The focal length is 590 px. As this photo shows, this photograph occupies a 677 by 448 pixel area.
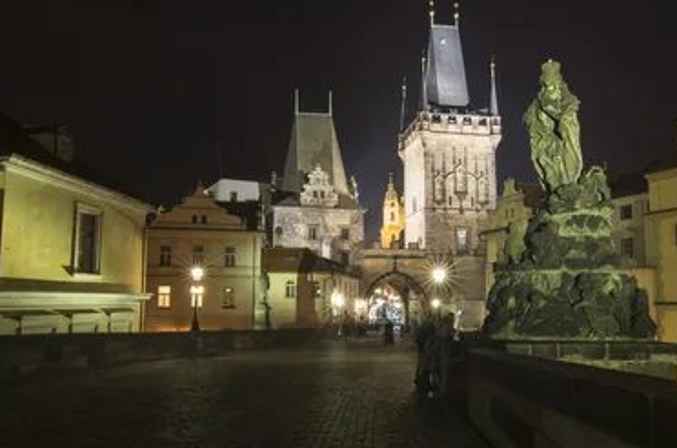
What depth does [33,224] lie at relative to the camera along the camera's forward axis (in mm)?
23394

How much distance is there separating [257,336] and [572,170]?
20.9 meters

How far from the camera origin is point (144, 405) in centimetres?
1095

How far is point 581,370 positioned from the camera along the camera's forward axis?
15.5 feet

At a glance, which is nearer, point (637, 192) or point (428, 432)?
point (428, 432)

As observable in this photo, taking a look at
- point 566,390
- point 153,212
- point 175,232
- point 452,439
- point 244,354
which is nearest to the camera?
point 566,390

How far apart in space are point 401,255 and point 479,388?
2484 inches

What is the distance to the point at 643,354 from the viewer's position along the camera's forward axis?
9.05 metres

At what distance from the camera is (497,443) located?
7.27 meters

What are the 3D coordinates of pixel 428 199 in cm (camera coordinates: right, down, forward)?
(1203, -313, 7867)

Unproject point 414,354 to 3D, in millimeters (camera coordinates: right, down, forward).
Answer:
(3528, 6088, 27042)

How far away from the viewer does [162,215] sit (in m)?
44.0

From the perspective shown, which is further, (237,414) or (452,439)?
(237,414)

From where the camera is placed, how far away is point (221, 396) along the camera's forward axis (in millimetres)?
12224

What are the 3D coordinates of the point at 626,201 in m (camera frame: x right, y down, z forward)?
(18.73, -1.42, 37.98)

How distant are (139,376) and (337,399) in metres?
6.78

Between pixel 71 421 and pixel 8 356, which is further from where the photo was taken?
pixel 8 356

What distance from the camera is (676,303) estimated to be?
32.2 meters

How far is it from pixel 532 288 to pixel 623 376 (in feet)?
18.6

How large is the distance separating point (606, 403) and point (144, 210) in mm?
30801

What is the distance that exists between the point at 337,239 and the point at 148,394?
62.5 m

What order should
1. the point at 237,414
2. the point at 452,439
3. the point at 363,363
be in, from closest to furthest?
the point at 452,439, the point at 237,414, the point at 363,363

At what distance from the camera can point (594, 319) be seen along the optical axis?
30.4 feet
